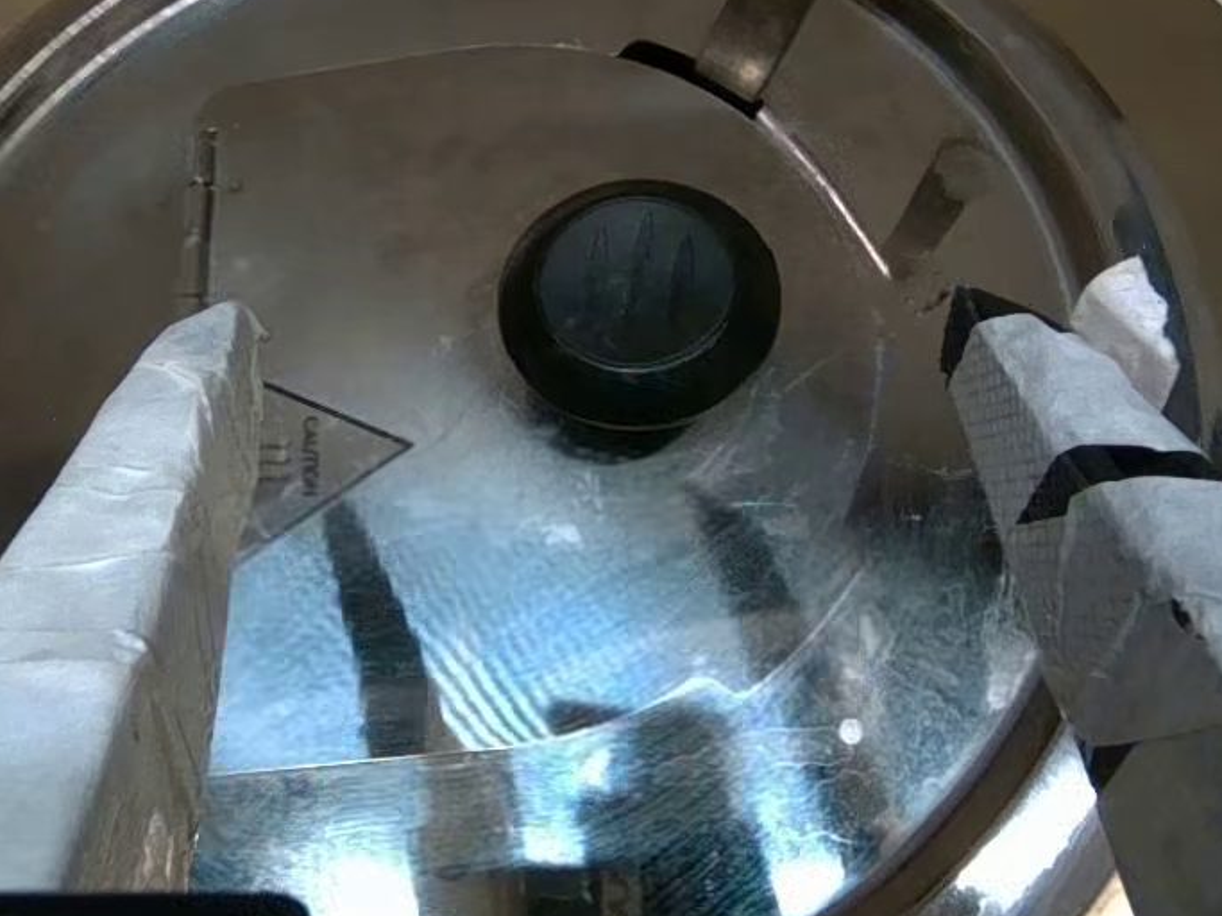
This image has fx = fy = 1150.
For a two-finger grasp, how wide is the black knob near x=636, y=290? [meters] The black knob near x=636, y=290: about 0.044m.
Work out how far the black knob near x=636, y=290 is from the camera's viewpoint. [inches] Roughly 7.1in.
